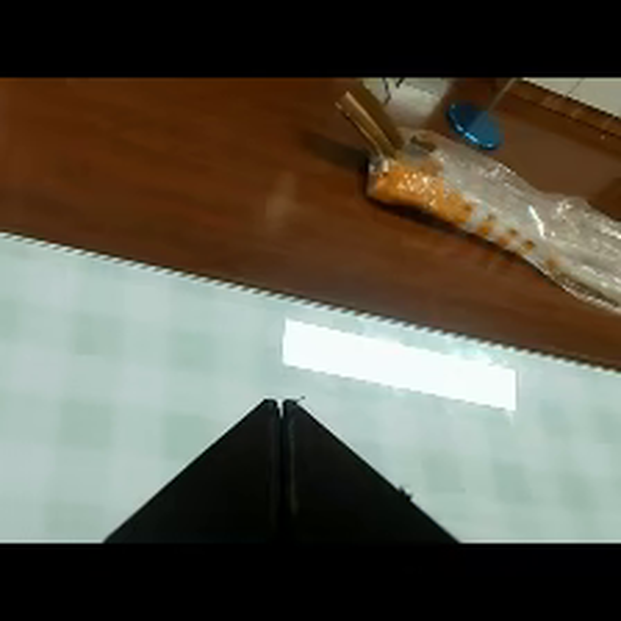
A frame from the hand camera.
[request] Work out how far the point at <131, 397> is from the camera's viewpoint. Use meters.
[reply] 0.503 meters.
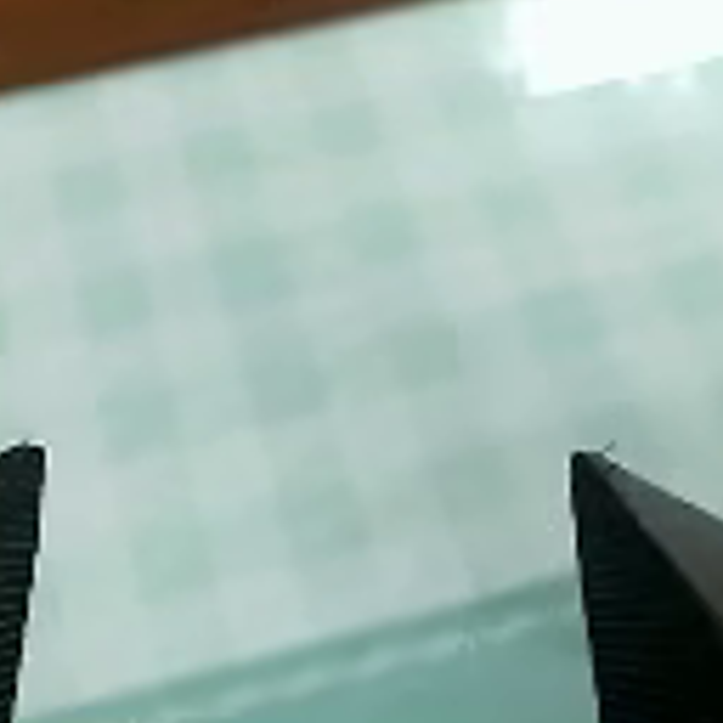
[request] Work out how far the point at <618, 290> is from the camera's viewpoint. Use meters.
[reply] 0.740 meters.
